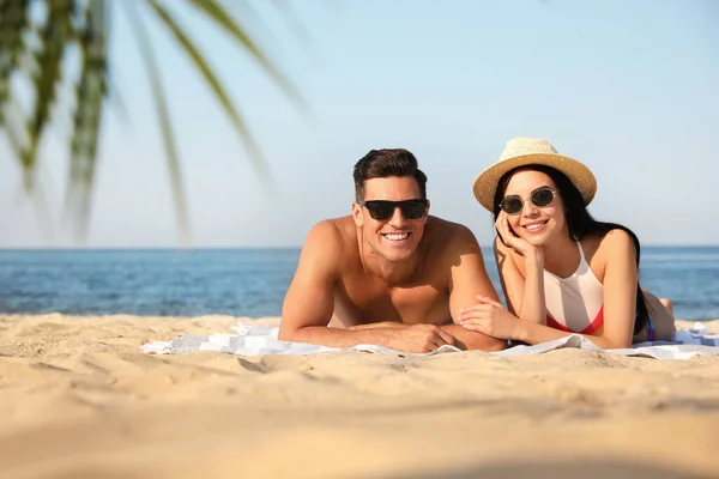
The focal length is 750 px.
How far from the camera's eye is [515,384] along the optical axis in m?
2.87

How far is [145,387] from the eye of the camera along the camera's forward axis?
2.83 meters

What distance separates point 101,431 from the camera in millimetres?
2156

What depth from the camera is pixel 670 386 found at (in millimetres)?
2824

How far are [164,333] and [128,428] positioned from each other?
424 centimetres

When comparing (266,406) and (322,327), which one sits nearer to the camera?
(266,406)

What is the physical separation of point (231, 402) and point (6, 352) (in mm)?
2903

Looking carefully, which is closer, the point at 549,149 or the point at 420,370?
the point at 420,370

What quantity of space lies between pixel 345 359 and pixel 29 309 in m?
14.5

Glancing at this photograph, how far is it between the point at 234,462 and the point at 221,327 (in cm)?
550

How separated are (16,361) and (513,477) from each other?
8.91 feet

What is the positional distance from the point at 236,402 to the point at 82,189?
166cm

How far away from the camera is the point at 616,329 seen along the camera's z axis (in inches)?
176

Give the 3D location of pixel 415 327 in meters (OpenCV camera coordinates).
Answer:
(0.33, 0.53, 4.50)

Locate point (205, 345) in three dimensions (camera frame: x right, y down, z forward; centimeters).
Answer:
(-100, 69, 486)

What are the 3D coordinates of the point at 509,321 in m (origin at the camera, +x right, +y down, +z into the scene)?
(0.90, 0.49, 4.48)

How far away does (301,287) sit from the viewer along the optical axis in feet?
15.2

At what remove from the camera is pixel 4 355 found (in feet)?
15.0

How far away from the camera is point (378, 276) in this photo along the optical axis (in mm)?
4957

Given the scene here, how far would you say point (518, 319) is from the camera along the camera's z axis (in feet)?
14.8

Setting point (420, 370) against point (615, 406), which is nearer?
point (615, 406)

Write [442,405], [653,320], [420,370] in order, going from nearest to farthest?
1. [442,405]
2. [420,370]
3. [653,320]

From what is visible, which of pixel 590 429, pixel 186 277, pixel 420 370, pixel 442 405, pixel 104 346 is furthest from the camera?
pixel 186 277
